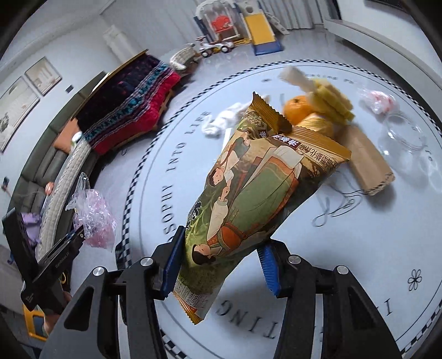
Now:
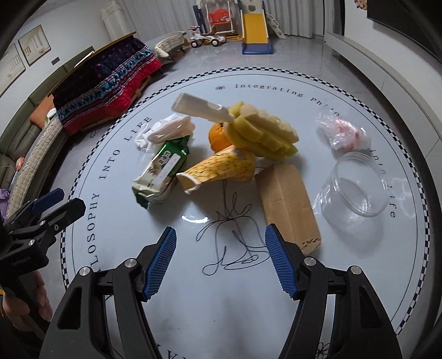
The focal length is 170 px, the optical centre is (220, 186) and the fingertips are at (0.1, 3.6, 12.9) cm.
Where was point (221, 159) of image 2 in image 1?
[315, 120]
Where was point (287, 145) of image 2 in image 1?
[349, 111]
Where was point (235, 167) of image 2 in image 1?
[326, 126]
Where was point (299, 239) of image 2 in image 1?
[383, 173]
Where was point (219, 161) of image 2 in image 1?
[314, 121]
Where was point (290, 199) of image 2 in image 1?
[367, 146]
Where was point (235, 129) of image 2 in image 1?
[320, 96]
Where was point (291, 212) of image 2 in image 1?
[371, 155]
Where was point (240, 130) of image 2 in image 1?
[324, 97]
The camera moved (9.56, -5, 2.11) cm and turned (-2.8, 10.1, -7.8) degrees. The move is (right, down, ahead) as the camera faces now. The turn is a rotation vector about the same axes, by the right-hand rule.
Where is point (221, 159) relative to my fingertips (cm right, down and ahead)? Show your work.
Same point in image 1: (315, 120)
Lens distortion: too large to triangulate
Estimated depth ≈ 18.5 cm
Right of the camera = (x - centre x) * depth / focal length = (221 - 220) * 18.5 / 170 = 0.1 cm
Down from the camera = (y - centre y) * depth / focal length = (159 - 186) * 18.5 / 170 = -2.9 cm
From the fingertips = (right, down, depth) - fingertips = (0.1, -2.9, 18.5) - (0.1, 3.6, 12.9) = (0.0, -6.5, 5.6) cm
Between the fingers? no
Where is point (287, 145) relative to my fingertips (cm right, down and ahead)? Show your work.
Same point in image 1: (349, 111)
Lens distortion: too large to triangulate
Estimated depth ≈ 19.0 cm
Right of the camera ≈ 8.0 cm
Down from the camera ≈ -4.8 cm
From the fingertips = (right, down, depth) - fingertips = (8.0, -4.8, 19.0) - (0.1, 3.6, 12.9) = (7.9, -8.4, 6.1) cm
Between the fingers? no
